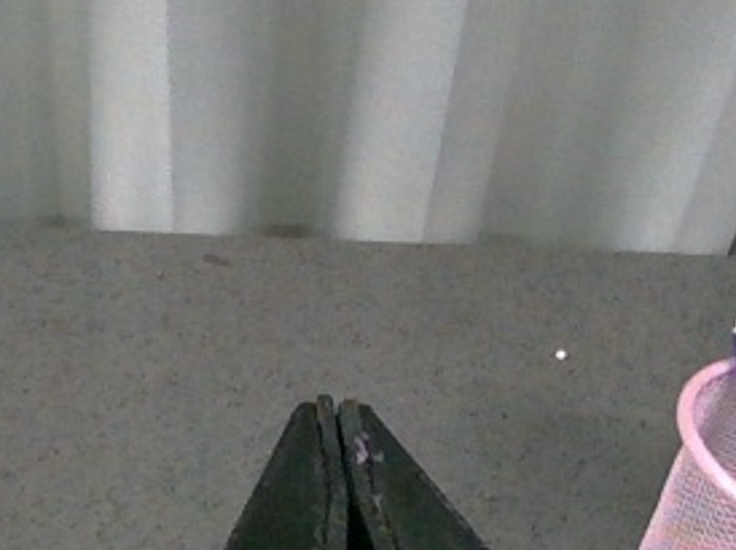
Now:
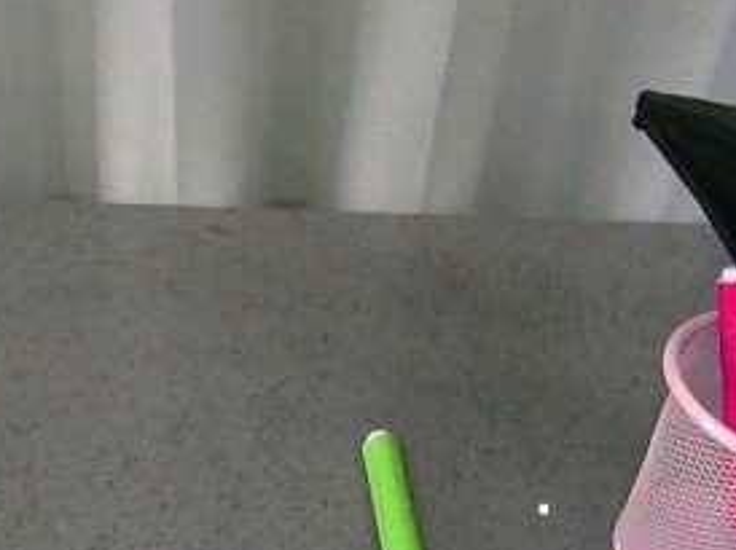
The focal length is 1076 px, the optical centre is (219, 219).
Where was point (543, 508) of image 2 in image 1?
out of view
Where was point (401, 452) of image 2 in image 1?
hidden
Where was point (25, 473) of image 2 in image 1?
[11, 521]
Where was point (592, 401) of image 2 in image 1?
[600, 443]
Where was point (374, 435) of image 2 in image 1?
hidden
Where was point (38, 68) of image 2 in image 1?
[31, 89]
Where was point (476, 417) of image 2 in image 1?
[481, 461]
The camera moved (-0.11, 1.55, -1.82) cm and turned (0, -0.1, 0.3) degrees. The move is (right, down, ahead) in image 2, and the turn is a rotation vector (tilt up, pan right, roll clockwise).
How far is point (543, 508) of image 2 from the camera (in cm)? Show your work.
In image 1: out of view, so can't triangulate
Estimated depth ≈ 45.2 cm
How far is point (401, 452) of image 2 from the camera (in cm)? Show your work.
In image 1: hidden, so can't triangulate
Estimated depth ≈ 47.5 cm
